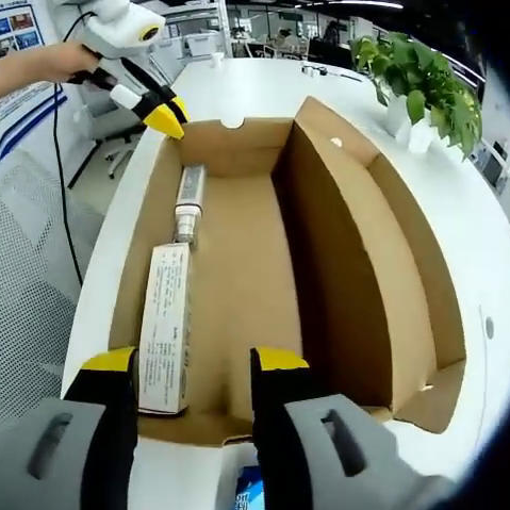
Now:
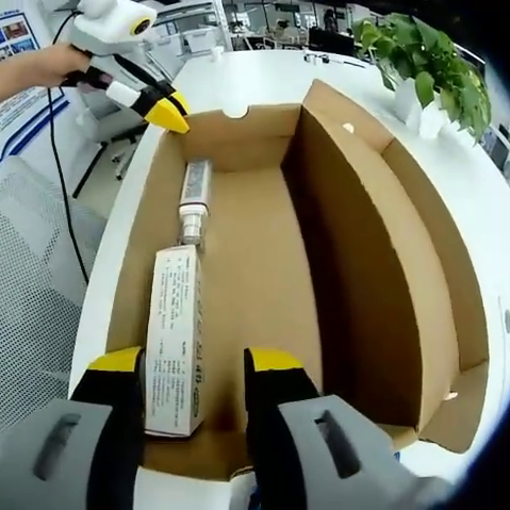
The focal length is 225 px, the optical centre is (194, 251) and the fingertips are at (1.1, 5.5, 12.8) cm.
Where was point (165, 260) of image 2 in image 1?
[161, 255]
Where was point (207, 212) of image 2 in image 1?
[200, 213]
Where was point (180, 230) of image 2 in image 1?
[175, 228]
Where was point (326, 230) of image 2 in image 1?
[309, 235]
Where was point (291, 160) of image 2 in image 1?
[280, 169]
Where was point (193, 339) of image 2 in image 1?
[183, 326]
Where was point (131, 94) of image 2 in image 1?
[133, 97]
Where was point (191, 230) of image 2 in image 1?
[185, 229]
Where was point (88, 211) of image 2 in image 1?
[86, 207]
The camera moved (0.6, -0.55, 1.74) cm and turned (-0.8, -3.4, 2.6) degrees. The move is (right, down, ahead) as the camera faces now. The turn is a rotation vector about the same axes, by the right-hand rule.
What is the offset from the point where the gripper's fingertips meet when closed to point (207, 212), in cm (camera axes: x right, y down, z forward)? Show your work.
In image 1: (200, 213)
Lens distortion: small
Corrected for the turn = (200, 213) rotated by (0.8, 3.4, -2.6) degrees = (212, 209)
Parallax in x = 212 - 207 = 5 px, too small to triangulate
Depth ~ 21.9 cm
Right of the camera = (x - centre x) * depth / focal length = (207 - 194) * 21.9 / 225 = 1.3 cm
Down from the camera = (y - centre y) * depth / focal length = (212 - 251) * 21.9 / 225 = -3.8 cm
Offset = (right, down, depth) - fingertips = (1.3, -3.8, 21.9) - (1.1, 5.5, 12.8) = (0.2, -9.3, 9.1) cm
Between the fingers? no
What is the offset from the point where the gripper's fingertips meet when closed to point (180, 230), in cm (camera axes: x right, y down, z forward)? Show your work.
In image 1: (175, 228)
Lens distortion: small
Corrected for the turn = (175, 228) rotated by (0.8, 3.4, -2.6) degrees = (187, 225)
Parallax in x = 187 - 180 = 7 px, too small to triangulate
Depth ~ 21.6 cm
Right of the camera = (x - centre x) * depth / focal length = (180 - 194) * 21.6 / 225 = -1.3 cm
Down from the camera = (y - centre y) * depth / focal length = (230 - 251) * 21.6 / 225 = -2.0 cm
Offset = (right, down, depth) - fingertips = (-1.3, -2.0, 21.6) - (1.1, 5.5, 12.8) = (-2.4, -7.5, 8.8) cm
Between the fingers? no
